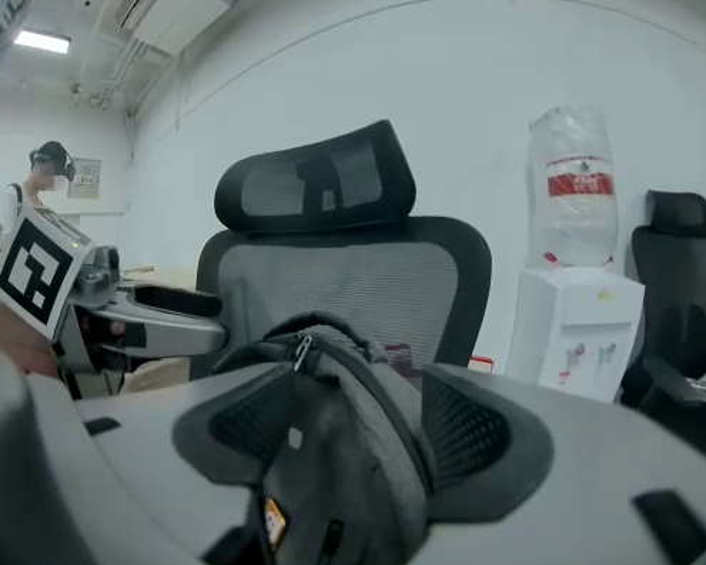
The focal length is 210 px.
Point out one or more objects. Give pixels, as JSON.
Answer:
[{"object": "upturned bottle", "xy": [575, 204]}, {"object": "bag", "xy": [341, 452]}, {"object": "white water dispenser", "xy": [581, 326]}]

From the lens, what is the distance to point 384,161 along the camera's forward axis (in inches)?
9.83

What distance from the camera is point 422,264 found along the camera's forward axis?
10.54 inches

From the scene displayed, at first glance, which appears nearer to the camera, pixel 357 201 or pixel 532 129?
pixel 357 201

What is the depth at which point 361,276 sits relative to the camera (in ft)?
0.985

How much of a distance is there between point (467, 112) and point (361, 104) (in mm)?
427

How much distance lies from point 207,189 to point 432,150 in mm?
1397

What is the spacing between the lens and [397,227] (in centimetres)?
28.3

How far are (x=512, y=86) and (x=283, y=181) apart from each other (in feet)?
2.926

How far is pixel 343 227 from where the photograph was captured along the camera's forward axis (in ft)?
1.025

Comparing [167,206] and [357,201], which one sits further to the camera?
[167,206]

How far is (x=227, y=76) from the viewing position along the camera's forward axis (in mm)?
999

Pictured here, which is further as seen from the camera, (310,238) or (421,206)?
(421,206)

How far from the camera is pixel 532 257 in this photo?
57.5cm

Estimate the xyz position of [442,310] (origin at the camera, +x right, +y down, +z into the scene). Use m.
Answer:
(0.110, 0.035, 0.254)

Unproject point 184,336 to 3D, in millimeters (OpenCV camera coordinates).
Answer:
(-118, 40, 129)

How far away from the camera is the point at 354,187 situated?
0.933ft

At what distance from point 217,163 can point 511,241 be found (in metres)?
1.634
